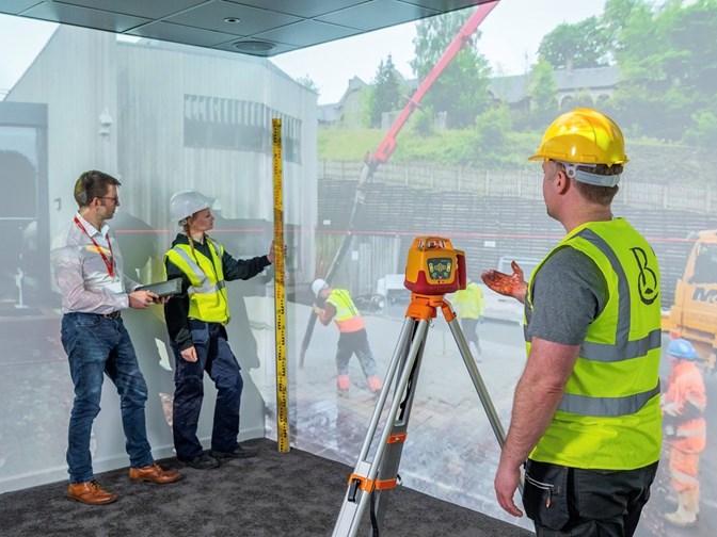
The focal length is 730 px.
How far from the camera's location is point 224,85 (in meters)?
4.26

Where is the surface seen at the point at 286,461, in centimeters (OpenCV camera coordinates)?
(-40, 109, 412)

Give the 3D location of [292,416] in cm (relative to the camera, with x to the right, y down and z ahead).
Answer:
(-40, 89, 443)

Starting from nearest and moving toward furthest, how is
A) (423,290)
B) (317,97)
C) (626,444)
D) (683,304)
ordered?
1. (626,444)
2. (423,290)
3. (683,304)
4. (317,97)

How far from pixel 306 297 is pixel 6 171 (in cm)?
173

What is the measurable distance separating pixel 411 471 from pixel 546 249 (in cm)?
135

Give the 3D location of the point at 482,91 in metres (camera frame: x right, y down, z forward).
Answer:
(0.55, -0.79, 3.27)

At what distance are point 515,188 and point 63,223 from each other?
2256mm

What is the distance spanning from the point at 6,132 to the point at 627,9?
2.85 meters

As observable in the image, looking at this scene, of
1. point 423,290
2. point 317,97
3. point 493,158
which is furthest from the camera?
point 317,97

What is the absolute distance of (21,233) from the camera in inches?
143

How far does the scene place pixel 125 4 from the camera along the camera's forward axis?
125 inches

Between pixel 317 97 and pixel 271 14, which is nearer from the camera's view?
pixel 271 14

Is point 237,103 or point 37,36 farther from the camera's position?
point 237,103

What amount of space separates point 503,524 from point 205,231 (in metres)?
2.16

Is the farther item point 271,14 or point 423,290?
point 271,14

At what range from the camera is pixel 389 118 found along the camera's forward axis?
3.72m

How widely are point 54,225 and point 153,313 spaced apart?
723 millimetres

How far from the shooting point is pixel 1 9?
332 cm

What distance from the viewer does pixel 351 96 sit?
12.8 ft

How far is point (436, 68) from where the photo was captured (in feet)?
11.3

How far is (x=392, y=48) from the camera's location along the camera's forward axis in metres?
3.66

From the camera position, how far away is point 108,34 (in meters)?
3.80
